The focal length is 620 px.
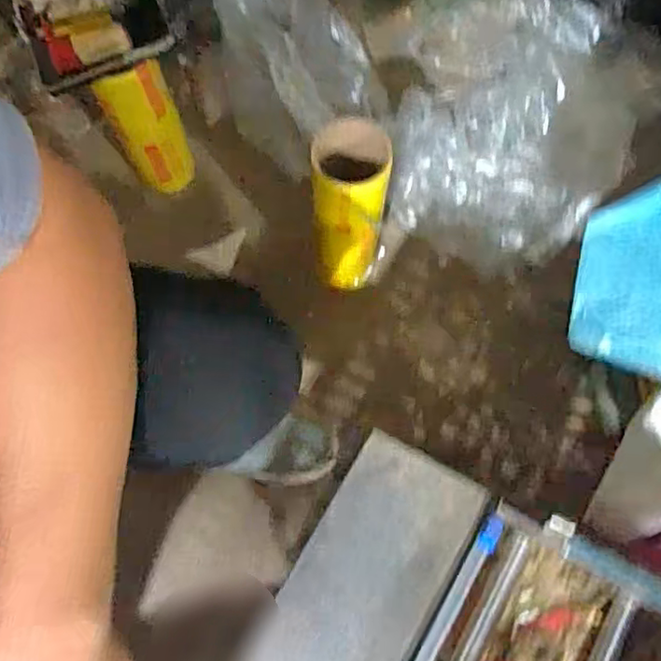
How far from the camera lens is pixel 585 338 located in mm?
510

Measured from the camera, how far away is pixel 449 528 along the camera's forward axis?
0.43 m

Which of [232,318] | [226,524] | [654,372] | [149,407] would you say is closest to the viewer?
[149,407]

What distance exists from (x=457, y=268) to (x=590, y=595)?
1.695 feet

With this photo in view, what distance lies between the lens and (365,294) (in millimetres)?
936

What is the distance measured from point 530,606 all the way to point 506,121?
0.67m

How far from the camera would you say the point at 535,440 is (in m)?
0.89

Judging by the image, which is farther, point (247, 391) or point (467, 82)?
point (467, 82)

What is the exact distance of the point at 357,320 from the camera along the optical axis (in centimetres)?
93.3

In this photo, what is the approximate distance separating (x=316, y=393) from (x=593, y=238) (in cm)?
49.4

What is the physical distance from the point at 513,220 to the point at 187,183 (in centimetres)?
50.2

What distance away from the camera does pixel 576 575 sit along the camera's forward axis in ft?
1.68

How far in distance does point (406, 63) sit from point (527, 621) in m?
0.86

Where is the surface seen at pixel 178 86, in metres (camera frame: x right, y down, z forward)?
(-0.269, -0.432, 1.073)

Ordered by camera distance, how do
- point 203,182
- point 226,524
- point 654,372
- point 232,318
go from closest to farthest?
point 232,318 < point 654,372 < point 226,524 < point 203,182

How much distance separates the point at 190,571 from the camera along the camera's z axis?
0.84m

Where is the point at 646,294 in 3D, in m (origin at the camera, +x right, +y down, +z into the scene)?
(0.246, -0.029, 0.490)

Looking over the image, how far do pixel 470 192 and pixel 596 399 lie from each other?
1.138 ft

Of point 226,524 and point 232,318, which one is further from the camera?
point 226,524

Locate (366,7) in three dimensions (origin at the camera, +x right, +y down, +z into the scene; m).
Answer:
(0.065, -0.592, 1.120)

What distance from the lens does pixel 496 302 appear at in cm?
91.2

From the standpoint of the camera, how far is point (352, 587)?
434 millimetres

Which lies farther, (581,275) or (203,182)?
(203,182)
